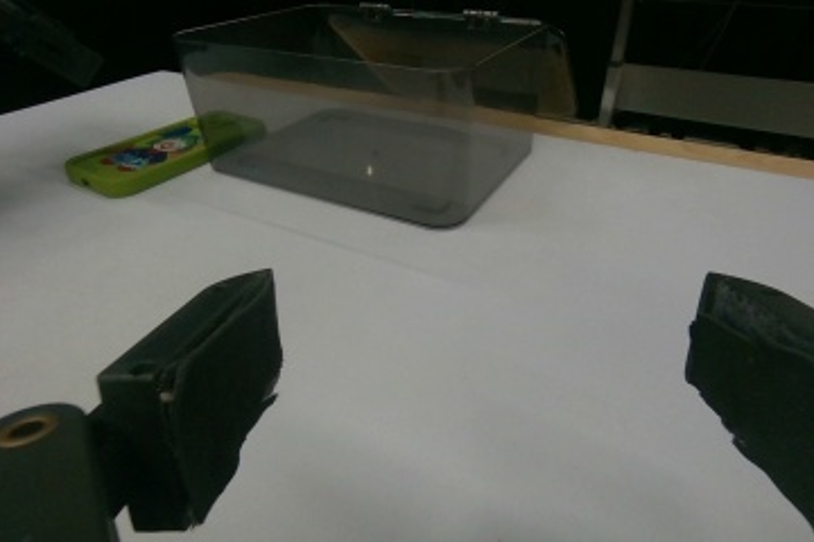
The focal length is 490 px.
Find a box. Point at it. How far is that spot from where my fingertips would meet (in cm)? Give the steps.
Where the fingertips would meet: at (472, 299), depth ≈ 11.2 cm
Box: at (378, 95), depth ≈ 27.6 cm
Ahead = object depth - fingertip depth = 27.6 - 11.2 = 16.4 cm
Right of the fingertips ≈ -3.9 cm
Down from the fingertips ≈ -10.5 cm
Total distance = √(ahead² + right² + down²) = √(16.4² + (-3.9)² + (-10.5)²) = 19.9 cm
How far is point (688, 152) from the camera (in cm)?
43.5
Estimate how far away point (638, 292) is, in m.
0.259
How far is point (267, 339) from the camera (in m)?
0.084
